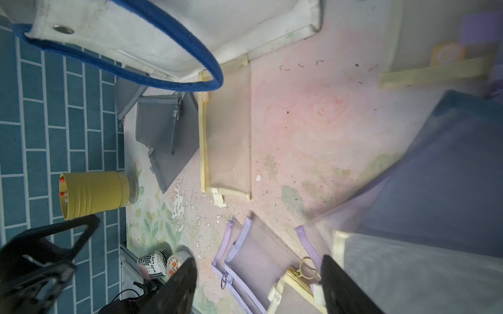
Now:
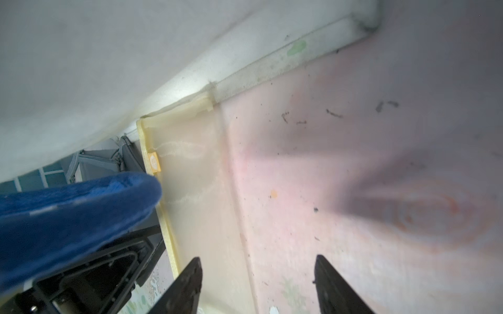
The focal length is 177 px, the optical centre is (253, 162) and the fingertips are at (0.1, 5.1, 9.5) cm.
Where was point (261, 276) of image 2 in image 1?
[254, 158]
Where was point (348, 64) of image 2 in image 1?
[308, 45]
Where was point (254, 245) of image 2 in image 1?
[254, 139]
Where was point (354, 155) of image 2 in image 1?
[306, 84]
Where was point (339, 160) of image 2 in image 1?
[300, 87]
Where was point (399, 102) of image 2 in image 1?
[324, 60]
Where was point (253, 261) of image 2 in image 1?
[252, 149]
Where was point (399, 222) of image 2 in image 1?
[319, 112]
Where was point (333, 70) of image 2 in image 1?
[303, 47]
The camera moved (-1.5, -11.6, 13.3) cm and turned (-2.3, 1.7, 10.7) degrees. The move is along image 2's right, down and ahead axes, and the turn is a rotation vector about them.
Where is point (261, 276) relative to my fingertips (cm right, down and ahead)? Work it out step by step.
In image 1: (254, 158)
Lens distortion: small
With the camera's turn undone = (254, 158) rotated by (2.3, -1.7, -10.7) degrees = (247, 151)
Shift in y = 151 - 276 = -125 px
Pixels from centre = 151 - 162 = -11 px
Depth = (focal length * move down - pixels from centre * move ahead) / shift = (177 * (-11.6) - (-11) * 13.3) / (-125) = (-2053.2 - (-146.3)) / (-125) = -1906.9 / (-125) = 15.3 cm
Right of the camera ~ 0.6 cm
Down from the camera ~ 9.3 cm
Offset = (right, down, depth) - fingertips = (0.6, 9.3, 15.3) - (0.1, 5.1, 9.5) = (0.5, 4.2, 5.8) cm
Is that point where the fingertips would close? no
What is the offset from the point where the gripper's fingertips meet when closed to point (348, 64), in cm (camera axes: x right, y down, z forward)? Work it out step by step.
In image 1: (308, 45)
Lens distortion: small
With the camera's turn undone = (308, 45) rotated by (2.3, -1.7, -10.7) degrees = (280, 27)
Shift in x = 280 - 348 = -68 px
Pixels from centre = 280 - 253 = 27 px
Depth = (focal length * move right - pixels from centre * move ahead) / shift = (177 * (-1.5) - 27 * 13.3) / (-68) = (-265.5 - 359.1) / (-68) = -624.6 / (-68) = 9.2 cm
Right of the camera ~ 4.9 cm
Down from the camera ~ -4.7 cm
Offset = (right, down, depth) - fingertips = (4.9, -4.7, 9.2) - (0.1, 5.1, 9.5) = (4.8, -9.8, -0.3) cm
Is that point where the fingertips would close? no
